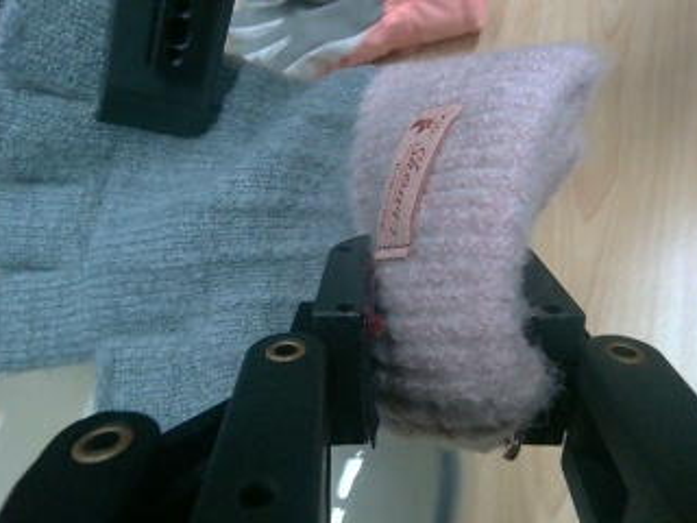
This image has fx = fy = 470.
1. which is deeper point x=336, y=299 or point x=247, y=147
Point x=247, y=147.
2. how far away is the pinkish ribbed cuff at x=467, y=219 from point x=669, y=282
Approx. 19.6 cm.
3. Compare the depth of point x=669, y=282 and the pinkish ribbed cuff at x=467, y=219; which is closer to the camera?
The pinkish ribbed cuff at x=467, y=219.
